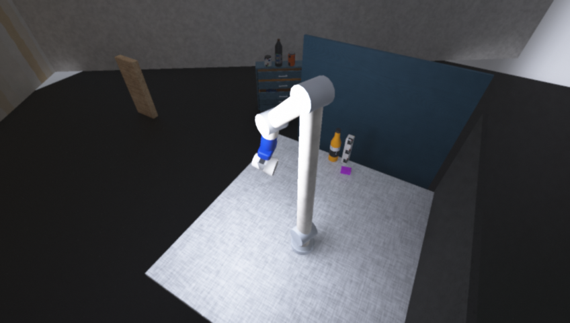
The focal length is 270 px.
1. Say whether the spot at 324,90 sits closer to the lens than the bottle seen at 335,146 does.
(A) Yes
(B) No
(A) Yes
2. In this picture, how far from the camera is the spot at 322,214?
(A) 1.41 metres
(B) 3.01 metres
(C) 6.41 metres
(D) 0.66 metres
(A) 1.41 metres
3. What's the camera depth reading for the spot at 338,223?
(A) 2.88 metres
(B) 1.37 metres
(B) 1.37 metres
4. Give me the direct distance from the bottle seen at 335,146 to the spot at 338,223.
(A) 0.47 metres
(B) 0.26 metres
(A) 0.47 metres
